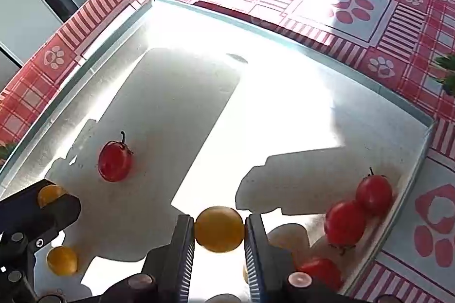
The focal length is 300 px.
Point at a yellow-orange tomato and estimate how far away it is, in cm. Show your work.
Location: (219, 228)
Endpoints: (219, 205), (219, 253)
Apparent span = 253 - 205 = 48 px
Actual span ≈ 2.0 cm
Distance from the camera = focal length * actual span / apparent span = 300 * 2.0 / 48 = 12.5 cm
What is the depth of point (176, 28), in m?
0.201
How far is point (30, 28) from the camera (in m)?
1.029
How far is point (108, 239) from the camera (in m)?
0.166
